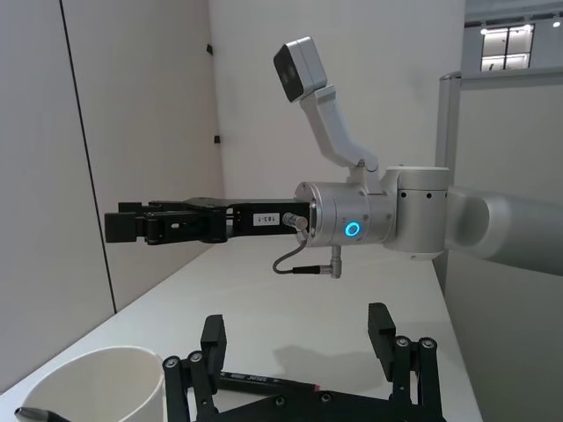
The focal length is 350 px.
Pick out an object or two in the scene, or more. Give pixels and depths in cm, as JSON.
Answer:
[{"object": "cup", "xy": [97, 387], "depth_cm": 26.9}, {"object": "pen", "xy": [264, 379], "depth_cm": 38.3}]

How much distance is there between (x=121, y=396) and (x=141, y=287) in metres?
0.36

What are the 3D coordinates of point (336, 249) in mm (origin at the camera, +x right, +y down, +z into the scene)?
(50, 40, 318)

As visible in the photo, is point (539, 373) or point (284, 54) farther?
point (539, 373)

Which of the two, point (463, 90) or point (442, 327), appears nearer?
point (442, 327)

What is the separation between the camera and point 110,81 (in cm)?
52.5

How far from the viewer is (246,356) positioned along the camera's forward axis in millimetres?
447

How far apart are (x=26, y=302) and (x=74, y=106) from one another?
0.26 meters

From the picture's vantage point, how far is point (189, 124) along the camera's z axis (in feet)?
2.42

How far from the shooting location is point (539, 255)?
1.017 feet

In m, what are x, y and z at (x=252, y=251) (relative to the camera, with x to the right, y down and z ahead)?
(-0.072, 0.106, 0.822)

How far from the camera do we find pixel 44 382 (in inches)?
9.64

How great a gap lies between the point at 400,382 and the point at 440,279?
2.291 feet

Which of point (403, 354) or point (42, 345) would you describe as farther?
point (42, 345)

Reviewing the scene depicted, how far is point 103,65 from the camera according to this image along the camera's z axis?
1.676 ft

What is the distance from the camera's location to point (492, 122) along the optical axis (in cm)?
69.3

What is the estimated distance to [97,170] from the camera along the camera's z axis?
50.8 cm

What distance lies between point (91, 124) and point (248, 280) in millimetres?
377
